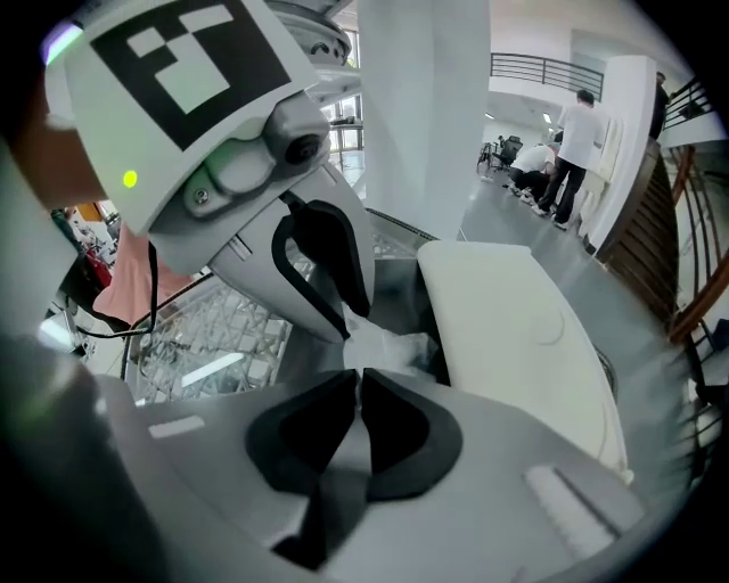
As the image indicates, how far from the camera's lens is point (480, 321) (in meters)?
0.11

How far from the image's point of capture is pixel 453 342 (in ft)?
0.35

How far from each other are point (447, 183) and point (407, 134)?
0.16m

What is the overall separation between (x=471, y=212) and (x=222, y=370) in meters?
1.64

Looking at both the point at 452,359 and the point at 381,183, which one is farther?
the point at 381,183

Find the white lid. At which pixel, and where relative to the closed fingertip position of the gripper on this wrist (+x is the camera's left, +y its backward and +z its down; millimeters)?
(514, 331), offset (-123, 1, -20)

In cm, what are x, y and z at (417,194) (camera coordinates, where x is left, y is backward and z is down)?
(-12.5, -35.7, -21.6)

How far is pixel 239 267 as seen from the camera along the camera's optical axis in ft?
0.30

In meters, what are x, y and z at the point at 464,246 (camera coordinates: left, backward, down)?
(-0.102, -0.157, -0.043)

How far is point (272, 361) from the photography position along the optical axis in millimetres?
199

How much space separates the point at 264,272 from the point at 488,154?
4.88m

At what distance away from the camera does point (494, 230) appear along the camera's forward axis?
1.04 meters

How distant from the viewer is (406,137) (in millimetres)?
297

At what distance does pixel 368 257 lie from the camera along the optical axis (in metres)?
0.14

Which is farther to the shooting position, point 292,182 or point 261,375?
point 261,375

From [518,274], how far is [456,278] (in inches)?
2.87

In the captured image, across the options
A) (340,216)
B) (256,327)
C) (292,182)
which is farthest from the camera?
(256,327)

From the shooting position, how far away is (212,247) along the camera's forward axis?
7.9 cm

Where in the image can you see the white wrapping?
(382, 349)
